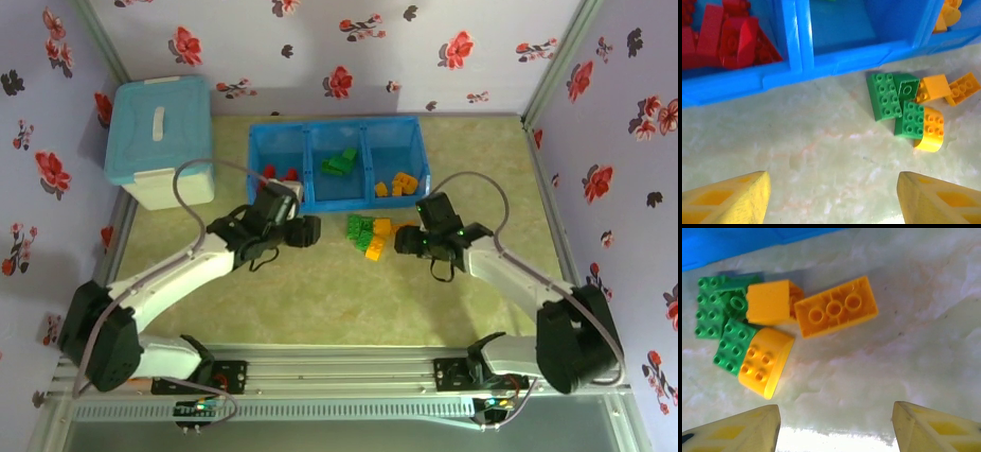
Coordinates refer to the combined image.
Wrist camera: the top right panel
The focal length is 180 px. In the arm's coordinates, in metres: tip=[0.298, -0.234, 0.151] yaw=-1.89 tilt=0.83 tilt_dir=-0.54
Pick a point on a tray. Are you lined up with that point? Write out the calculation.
Tray: at (794, 70)
Spot straight below the gripper: (807, 167)
Gap right in the image ≈ -0.024 m
Gap up in the image ≈ 0.096 m
Image right, in the arm's axes = (cos(yaw), sin(yaw)) = (cos(-1.89), sin(-1.89)) = (-0.314, -0.949)
Image up, in the arm's axes = (-sin(yaw), cos(yaw)) = (0.949, -0.314)
Move = gap right × image right + gap up × image up = -0.024 × (-0.314, -0.949) + 0.096 × (0.949, -0.314) = (0.099, -0.007) m
New position = tip + move = (0.298, -0.234) + (0.099, -0.007) = (0.397, -0.241) m
Length of the move = √(0.099² + (-0.007)²) = 0.099 m
Lined up (within 0.02 m)? 0.099 ≥ 0.02, so no
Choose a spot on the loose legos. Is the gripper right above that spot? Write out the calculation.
Loose legos: at (908, 109)
Spot straight below the gripper: (807, 167)
Gap right in the image ≈ 0.131 m
Gap up in the image ≈ 0.077 m
Image right, in the arm's axes = (cos(yaw), sin(yaw)) = (cos(-1.89), sin(-1.89)) = (-0.314, -0.949)
Image up, in the arm's axes = (-sin(yaw), cos(yaw)) = (0.949, -0.314)
Move = gap right × image right + gap up × image up = 0.131 × (-0.314, -0.949) + 0.077 × (0.949, -0.314) = (0.032, -0.148) m
New position = tip + move = (0.298, -0.234) + (0.032, -0.148) = (0.330, -0.382) m
Length of the move = √(0.032² + (-0.148)²) = 0.151 m
Lined up (within 0.02 m)? 0.151 ≥ 0.02, so no
